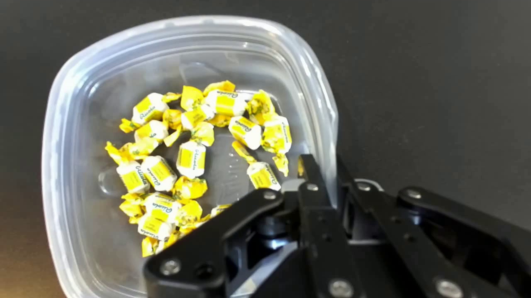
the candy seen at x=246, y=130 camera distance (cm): 20.2
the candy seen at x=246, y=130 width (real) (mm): 15
